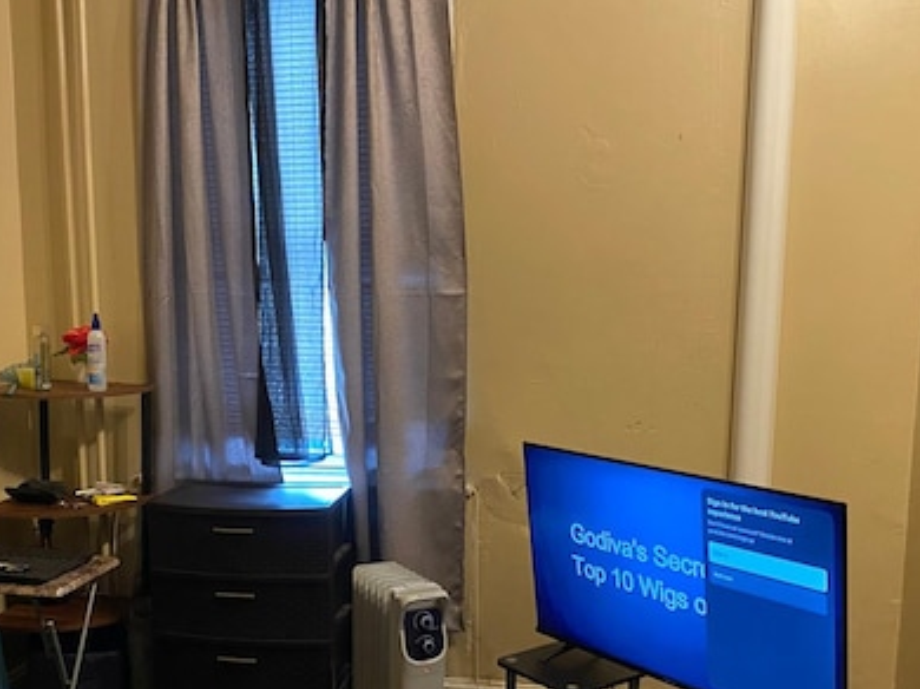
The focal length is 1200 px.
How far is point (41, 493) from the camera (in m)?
3.537
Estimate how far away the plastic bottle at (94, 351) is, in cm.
366.3
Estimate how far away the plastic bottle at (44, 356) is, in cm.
390.4
